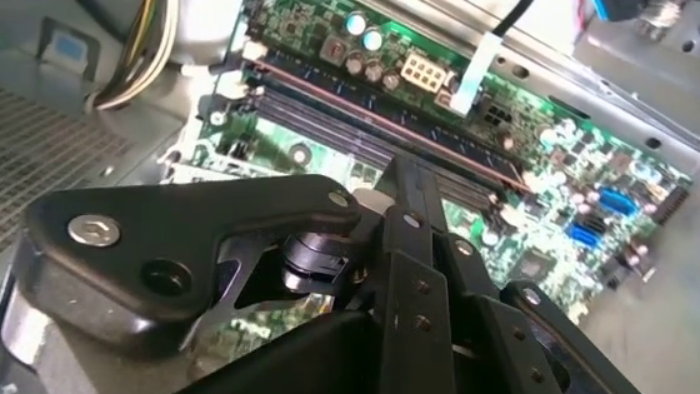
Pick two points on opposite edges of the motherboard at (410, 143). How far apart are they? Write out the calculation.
Physical size ≈ 23.9 cm
Edges: (235, 71), (652, 242)
Size in pixels = √((652 - 235)² + (242 - 71)²) = 451 px
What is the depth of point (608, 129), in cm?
25.3
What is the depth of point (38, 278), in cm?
6.4
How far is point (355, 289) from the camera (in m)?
0.106
